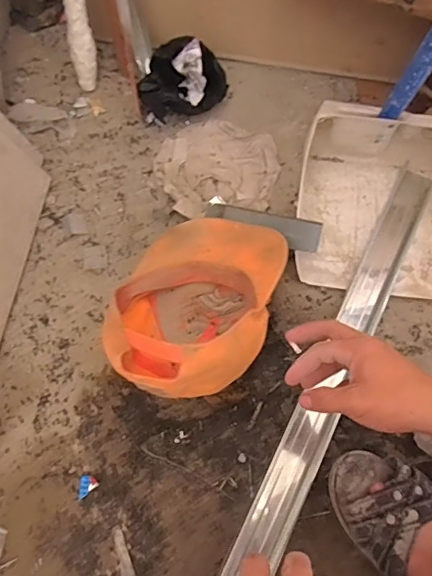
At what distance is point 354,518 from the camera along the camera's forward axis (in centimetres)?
51.2

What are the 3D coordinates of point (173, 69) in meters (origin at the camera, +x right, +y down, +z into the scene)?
(-0.058, -0.300, 0.670)

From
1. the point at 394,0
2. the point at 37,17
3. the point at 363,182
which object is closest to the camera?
the point at 394,0

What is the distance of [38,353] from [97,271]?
0.127 metres

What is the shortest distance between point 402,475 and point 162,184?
476 mm

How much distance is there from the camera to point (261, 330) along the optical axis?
1.708ft

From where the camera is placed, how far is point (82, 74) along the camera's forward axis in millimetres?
715

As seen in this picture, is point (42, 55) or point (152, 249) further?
point (42, 55)

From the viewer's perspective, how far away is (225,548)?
53.4 centimetres

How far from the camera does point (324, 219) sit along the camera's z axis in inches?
26.56

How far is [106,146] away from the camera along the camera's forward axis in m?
0.707

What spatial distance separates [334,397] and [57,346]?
360mm

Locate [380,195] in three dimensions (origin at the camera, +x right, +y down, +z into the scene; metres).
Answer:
(0.234, -0.131, 0.689)

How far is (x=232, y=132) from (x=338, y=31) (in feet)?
0.739

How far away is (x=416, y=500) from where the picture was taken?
1.698ft

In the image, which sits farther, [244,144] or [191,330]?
[244,144]

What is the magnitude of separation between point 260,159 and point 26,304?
376 mm

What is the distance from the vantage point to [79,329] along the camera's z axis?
614 millimetres

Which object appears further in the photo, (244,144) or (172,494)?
(244,144)

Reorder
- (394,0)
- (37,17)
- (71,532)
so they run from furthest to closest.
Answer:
(37,17) > (394,0) > (71,532)

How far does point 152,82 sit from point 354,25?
1.028ft

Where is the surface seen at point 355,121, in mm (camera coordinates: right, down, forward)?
(192, -228, 670)

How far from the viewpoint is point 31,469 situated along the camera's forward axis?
0.553m
